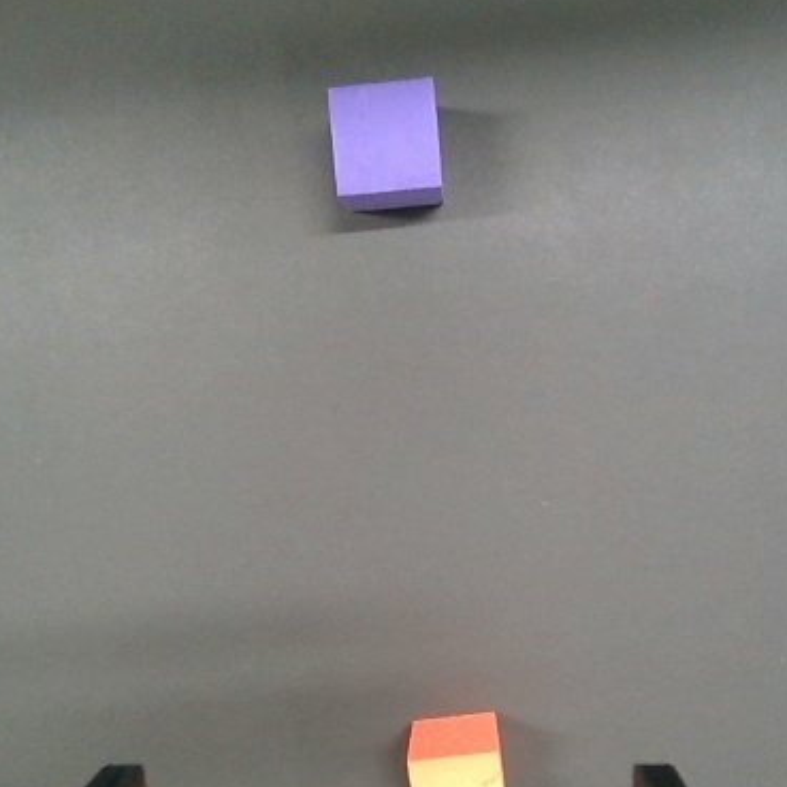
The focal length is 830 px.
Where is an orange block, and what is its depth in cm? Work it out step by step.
Location: (457, 779)
Edges: (408, 785), (503, 775)
Size in the image = sqrt((503 - 408)**2 + (785 - 775)**2) = 96 px
Real size ~ 6.3 cm
Depth = focal length * real size / size in the image = 830 * 6.3 / 96 = 54.5 cm
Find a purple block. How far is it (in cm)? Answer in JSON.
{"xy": [387, 141], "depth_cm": 47.1}
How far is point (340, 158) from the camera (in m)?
0.473
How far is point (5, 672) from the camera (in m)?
0.604
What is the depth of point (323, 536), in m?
0.573
